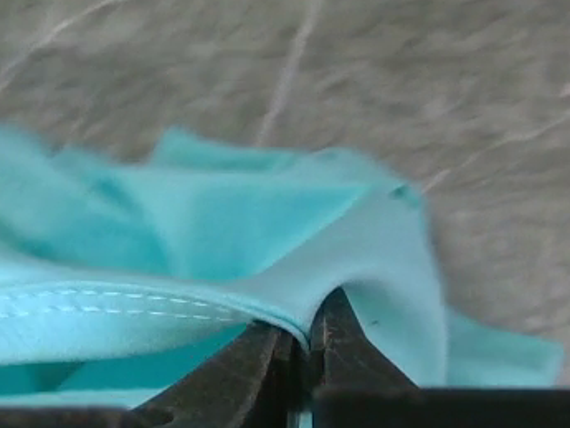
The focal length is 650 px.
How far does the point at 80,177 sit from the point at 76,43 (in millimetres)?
65

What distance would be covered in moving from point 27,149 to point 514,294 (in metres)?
0.221

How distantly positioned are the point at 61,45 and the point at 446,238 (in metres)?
0.190

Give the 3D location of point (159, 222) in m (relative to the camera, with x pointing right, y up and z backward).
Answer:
(-0.046, -0.003, -0.247)

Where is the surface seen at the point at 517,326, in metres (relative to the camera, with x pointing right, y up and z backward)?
(0.108, -0.052, -0.292)

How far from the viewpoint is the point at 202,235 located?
0.242 m

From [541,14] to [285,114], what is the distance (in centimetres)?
13.3

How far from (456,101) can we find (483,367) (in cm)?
12.2

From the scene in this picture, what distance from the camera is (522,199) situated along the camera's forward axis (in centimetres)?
29.6

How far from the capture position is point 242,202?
0.246 m

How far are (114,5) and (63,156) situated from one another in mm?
71

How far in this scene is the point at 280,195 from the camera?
9.73 inches

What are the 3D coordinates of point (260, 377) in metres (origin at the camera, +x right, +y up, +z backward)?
(-0.003, -0.023, -0.091)

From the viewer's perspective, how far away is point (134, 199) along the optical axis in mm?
254

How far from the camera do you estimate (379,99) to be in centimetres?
29.5

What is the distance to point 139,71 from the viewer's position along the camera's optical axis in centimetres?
29.1

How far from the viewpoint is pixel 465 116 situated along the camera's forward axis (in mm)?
297

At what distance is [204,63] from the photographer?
29.2cm
